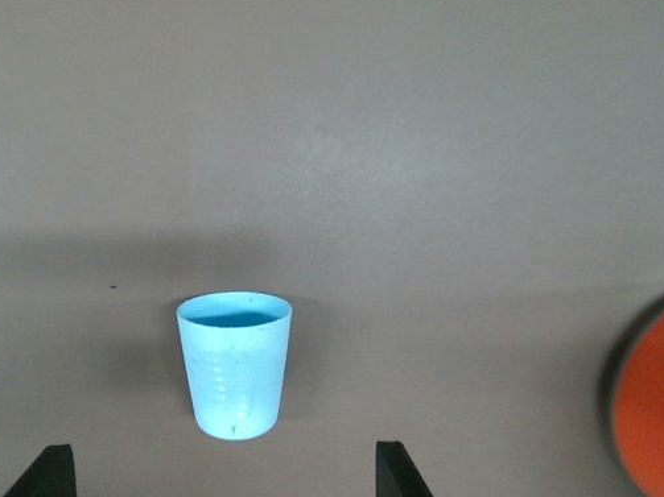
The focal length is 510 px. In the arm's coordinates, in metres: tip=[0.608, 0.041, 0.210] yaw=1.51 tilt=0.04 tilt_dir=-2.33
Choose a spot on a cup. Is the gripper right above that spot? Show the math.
Cup: at (235, 365)
Where the gripper would land: (245, 348)
Gap right in the picture ≈ -0.006 m
Gap up in the picture ≈ -0.010 m
Picture right, in the arm's axes = (cos(yaw), sin(yaw)) = (cos(1.51), sin(1.51)) = (0.061, 0.998)
Picture up, in the arm's axes = (-sin(yaw), cos(yaw)) = (-0.998, 0.061)
Move = gap right * picture right + gap up * picture up = -0.006 * (0.061, 0.998) + (-0.010) * (-0.998, 0.061) = (0.010, -0.007) m
Goal = tip + move = (0.608, 0.041) + (0.010, -0.007) = (0.618, 0.034) m
Length of the move = sqrt(0.010^2 + (-0.007)^2) = 0.012 m
Lined up (within 0.02 m)? 0.012 < 0.02, so yes
